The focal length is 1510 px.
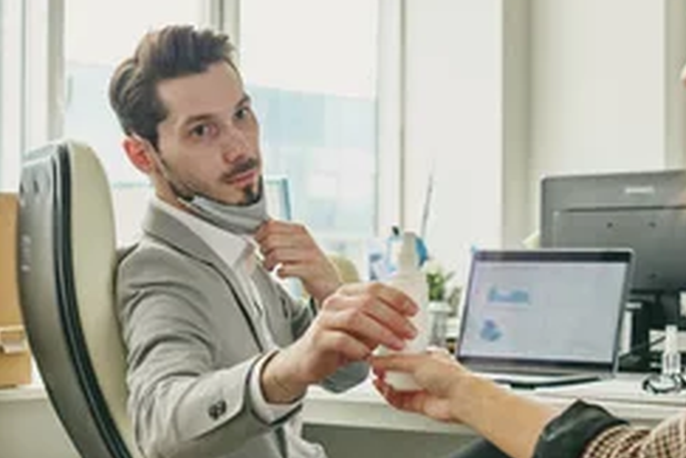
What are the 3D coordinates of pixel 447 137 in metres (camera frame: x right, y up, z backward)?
(0.45, 0.40, -6.70)

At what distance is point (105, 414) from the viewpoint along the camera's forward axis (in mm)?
1899

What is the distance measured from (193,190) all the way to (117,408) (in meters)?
0.44

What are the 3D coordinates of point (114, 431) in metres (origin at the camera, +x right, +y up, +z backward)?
(-0.29, -0.26, -1.89)

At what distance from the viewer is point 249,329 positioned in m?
2.18

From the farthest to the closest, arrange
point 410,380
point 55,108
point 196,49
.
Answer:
point 55,108 > point 196,49 > point 410,380

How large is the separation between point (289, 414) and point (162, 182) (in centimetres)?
52

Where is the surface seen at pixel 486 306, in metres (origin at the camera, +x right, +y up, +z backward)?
(0.29, -0.16, -3.14)

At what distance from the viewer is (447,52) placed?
6.73 m

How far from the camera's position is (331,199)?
654cm

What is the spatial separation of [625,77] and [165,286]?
4.67 meters

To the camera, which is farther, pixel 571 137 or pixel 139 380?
pixel 571 137

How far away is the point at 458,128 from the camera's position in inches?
262

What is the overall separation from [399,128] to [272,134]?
0.77 metres

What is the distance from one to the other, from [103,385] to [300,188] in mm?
4499

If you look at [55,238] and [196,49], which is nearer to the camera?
[55,238]

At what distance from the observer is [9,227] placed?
2692 mm

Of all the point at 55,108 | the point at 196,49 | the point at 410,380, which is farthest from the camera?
the point at 55,108

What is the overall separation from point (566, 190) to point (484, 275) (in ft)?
1.53

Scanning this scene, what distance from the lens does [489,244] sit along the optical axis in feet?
21.0

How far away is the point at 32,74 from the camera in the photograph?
205 inches

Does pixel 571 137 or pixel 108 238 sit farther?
pixel 571 137

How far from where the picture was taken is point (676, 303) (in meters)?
3.31
